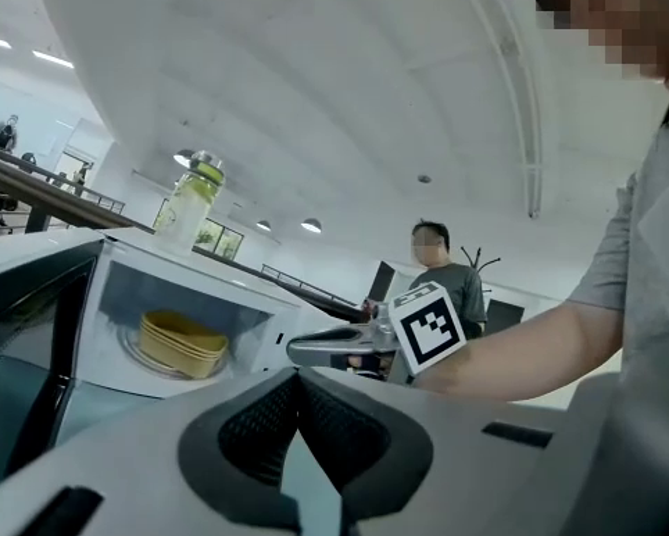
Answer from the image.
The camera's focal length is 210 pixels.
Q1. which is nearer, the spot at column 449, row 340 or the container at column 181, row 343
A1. The spot at column 449, row 340.

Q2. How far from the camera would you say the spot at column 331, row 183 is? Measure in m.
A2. 4.657 m.

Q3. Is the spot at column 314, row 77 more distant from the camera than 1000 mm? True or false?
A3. True.

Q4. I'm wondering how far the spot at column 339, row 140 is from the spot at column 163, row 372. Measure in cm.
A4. 392.0 cm.

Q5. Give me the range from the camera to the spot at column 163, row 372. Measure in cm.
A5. 26.8 cm.

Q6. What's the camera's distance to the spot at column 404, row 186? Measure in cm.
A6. 409.5 cm.

